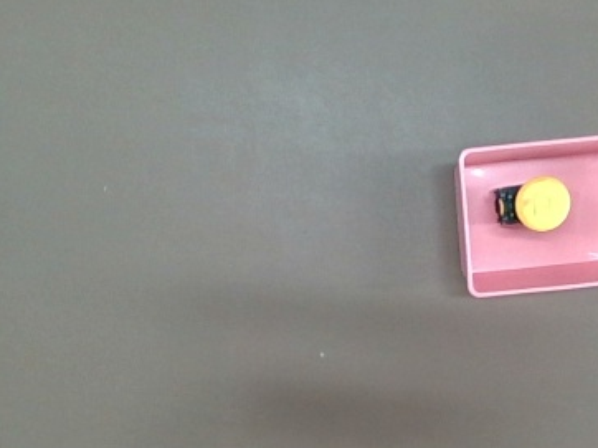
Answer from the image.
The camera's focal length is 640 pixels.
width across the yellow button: 1.6 inches.
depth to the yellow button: 17.9 inches.
